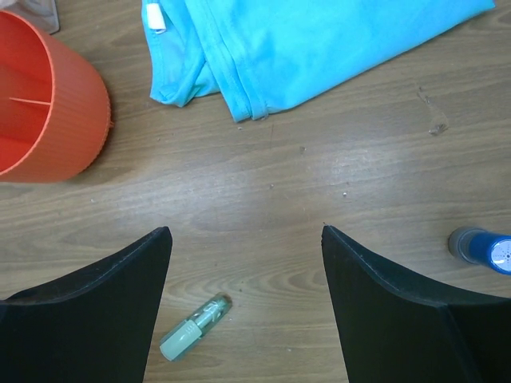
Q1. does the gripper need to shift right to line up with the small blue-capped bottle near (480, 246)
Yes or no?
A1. yes

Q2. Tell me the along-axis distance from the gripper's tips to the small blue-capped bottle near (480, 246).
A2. approximately 3.6cm

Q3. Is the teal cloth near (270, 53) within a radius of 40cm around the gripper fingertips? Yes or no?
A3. yes

